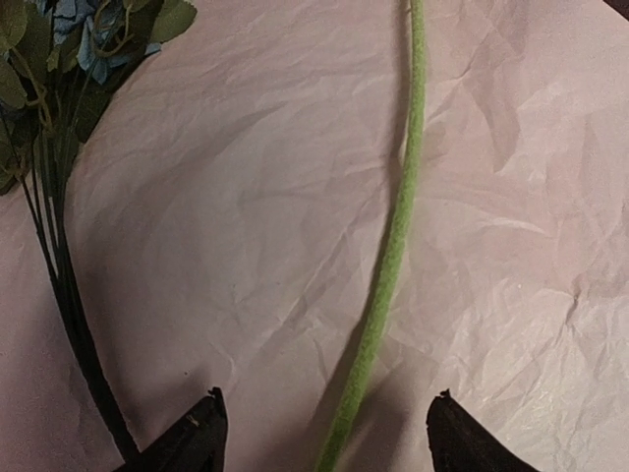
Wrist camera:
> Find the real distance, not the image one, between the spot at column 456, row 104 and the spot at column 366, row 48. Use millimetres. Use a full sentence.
The Euclidean distance from the spot at column 456, row 104 to the spot at column 366, row 48 measures 57 millimetres.
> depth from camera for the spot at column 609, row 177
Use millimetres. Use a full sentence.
In this image, the depth of the spot at column 609, row 177 is roughly 117 millimetres.
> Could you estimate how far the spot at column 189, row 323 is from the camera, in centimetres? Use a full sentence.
The camera sees the spot at column 189, row 323 at a depth of 11.7 centimetres.
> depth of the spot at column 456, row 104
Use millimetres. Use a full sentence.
The spot at column 456, row 104 appears at a camera distance of 138 millimetres.
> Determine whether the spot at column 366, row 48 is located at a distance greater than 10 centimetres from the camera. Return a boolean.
true
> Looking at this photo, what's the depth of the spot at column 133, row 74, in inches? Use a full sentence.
Along the camera's viewing axis, the spot at column 133, row 74 is 6.5 inches out.
